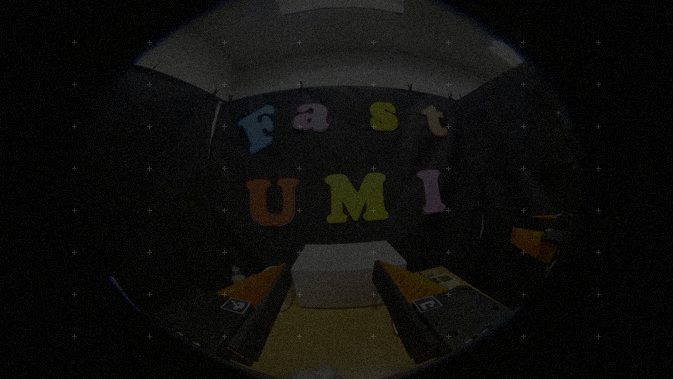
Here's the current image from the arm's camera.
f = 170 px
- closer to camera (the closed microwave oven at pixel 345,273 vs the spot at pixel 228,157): closed microwave oven at pixel 345,273
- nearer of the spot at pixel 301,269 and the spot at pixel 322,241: spot at pixel 301,269
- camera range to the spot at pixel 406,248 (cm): 84.6
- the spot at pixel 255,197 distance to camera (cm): 82.9
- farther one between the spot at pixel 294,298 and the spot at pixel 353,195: spot at pixel 353,195
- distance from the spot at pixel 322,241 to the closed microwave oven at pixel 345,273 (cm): 38.7
